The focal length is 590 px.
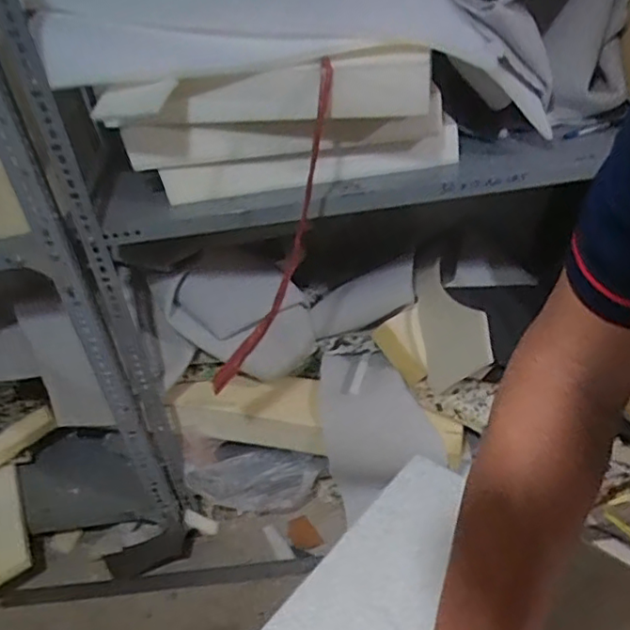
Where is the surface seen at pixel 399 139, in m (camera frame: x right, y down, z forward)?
(0.137, -0.285, 0.961)

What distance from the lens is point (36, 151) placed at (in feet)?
2.761

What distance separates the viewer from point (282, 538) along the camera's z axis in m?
1.339

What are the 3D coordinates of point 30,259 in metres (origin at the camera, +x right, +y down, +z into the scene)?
(-0.448, -0.088, 0.932)

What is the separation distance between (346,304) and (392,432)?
31.1cm

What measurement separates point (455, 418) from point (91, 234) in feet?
2.687

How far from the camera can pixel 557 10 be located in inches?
43.94

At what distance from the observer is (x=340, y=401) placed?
1.285 m

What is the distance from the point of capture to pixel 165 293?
46.98 inches

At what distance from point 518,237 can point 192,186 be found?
981 mm

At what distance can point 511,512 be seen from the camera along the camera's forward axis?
1.057 feet

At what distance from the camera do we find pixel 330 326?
1.388 meters

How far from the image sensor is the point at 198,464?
1.303 metres

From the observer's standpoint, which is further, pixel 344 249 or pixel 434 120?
pixel 344 249

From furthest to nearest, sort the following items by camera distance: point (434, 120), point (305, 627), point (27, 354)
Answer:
point (27, 354) → point (434, 120) → point (305, 627)

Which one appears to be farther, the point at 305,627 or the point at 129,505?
the point at 129,505

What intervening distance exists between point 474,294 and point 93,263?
3.009 ft

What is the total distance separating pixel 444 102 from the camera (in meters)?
0.953

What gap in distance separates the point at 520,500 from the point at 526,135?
3.043 feet

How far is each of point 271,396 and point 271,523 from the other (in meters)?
0.298

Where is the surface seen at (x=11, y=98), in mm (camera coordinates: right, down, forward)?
(-402, -287, 784)

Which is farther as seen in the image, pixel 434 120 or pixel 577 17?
pixel 577 17

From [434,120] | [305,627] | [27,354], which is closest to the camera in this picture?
[305,627]
